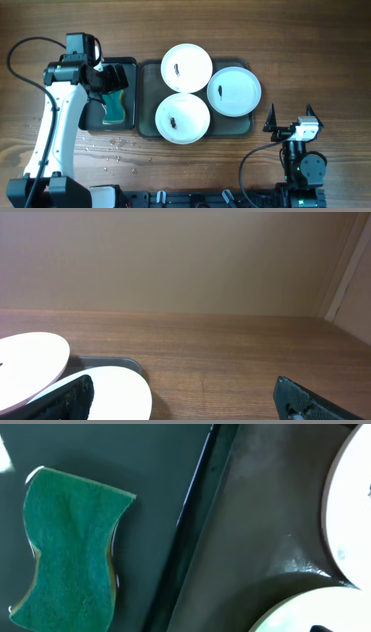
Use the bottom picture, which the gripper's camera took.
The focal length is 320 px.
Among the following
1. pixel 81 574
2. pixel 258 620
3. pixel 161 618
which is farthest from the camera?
pixel 258 620

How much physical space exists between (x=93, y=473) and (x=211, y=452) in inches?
3.55

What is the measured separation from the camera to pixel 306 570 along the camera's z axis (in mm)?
292

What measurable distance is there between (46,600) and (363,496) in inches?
10.58

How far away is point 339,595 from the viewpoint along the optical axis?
28.3cm

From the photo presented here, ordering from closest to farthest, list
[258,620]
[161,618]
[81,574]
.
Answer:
1. [81,574]
2. [161,618]
3. [258,620]

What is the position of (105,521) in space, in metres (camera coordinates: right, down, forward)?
(-0.054, -0.005, 0.210)

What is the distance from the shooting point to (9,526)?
0.220 m

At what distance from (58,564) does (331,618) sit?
0.783 ft

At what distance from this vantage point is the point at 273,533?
279mm

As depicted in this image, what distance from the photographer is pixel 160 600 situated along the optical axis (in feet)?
0.814

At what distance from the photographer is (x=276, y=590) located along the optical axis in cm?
28.7

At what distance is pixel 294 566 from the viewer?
28.8 cm

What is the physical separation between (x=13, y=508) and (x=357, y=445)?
268mm

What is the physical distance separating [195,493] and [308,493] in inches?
4.06

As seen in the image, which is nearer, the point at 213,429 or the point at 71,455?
the point at 71,455

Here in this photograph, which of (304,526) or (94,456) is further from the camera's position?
(304,526)

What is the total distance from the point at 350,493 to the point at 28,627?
27.5 centimetres

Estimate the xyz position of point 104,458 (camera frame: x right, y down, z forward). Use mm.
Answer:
(-61, -52, 231)

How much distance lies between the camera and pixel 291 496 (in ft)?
0.912

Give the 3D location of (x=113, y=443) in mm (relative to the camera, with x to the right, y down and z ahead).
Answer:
(-54, -63, 232)

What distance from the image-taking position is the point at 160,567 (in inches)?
9.99
